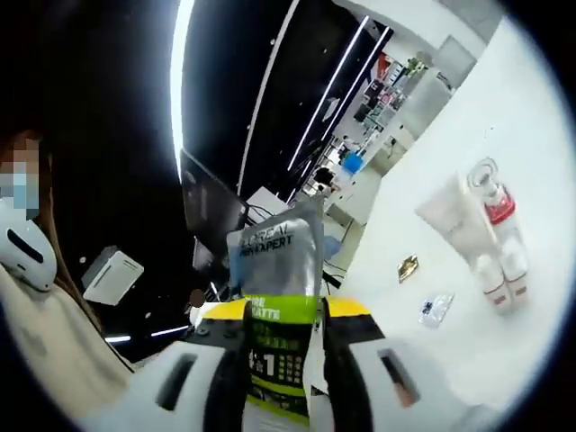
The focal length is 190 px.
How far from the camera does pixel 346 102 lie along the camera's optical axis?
14.946 feet

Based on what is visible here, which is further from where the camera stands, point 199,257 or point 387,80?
point 387,80

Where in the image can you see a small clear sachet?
(435,309)

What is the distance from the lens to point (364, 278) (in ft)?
1.784

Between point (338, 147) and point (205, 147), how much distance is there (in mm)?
3608

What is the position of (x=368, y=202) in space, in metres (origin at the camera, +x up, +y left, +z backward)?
(0.189, -1.255, -2.700)

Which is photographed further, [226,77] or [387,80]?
[387,80]

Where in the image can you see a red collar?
[495,211]

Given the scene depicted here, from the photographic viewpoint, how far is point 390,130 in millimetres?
2106

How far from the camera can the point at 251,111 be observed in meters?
2.683

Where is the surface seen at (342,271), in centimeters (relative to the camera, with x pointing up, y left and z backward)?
(-84.4, -84.5, -268.0)

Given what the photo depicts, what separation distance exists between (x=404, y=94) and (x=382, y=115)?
3.127 feet

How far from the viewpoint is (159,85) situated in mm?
1206

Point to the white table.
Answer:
(521,126)

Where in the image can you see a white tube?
(450, 216)

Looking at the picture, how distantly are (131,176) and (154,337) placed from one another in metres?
4.776

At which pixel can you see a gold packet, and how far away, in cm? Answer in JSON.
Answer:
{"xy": [408, 268], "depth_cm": 36.3}

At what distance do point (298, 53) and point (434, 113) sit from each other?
2697mm

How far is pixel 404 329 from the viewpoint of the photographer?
0.243 m

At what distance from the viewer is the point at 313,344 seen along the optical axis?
1.638ft

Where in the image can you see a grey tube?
(275, 252)

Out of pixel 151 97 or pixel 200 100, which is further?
pixel 200 100

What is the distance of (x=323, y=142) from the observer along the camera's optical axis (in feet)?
16.150
